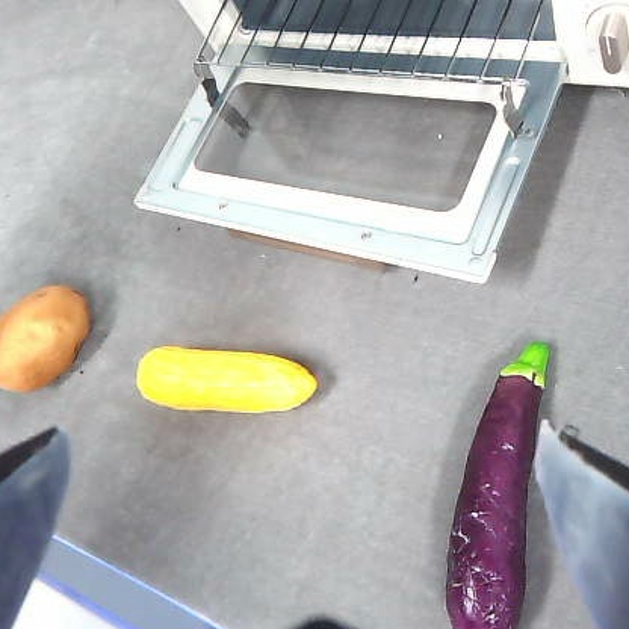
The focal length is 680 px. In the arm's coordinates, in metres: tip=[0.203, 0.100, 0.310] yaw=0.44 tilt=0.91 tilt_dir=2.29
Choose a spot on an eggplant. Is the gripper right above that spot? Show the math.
Eggplant: at (487, 540)
Spot straight below the gripper: (485, 609)
Error right in the picture ≈ 0.006 m
Error up in the picture ≈ 0.031 m
Picture right, in the arm's axes = (cos(yaw), sin(yaw)) = (cos(0.44), sin(0.44)) = (0.905, 0.426)
Picture up, in the arm's axes = (-sin(yaw), cos(yaw)) = (-0.426, 0.905)
Move = error right × picture right + error up × picture up = 0.006 × (0.905, 0.426) + 0.031 × (-0.426, 0.905) = (-0.008, 0.031) m
Goal = tip + move = (0.203, 0.100) + (-0.008, 0.031) = (0.195, 0.131) m
Length of the move = √((-0.008)² + 0.031²) = 0.032 m
Lined up (within 0.02 m)? 0.032 ≥ 0.02, so no
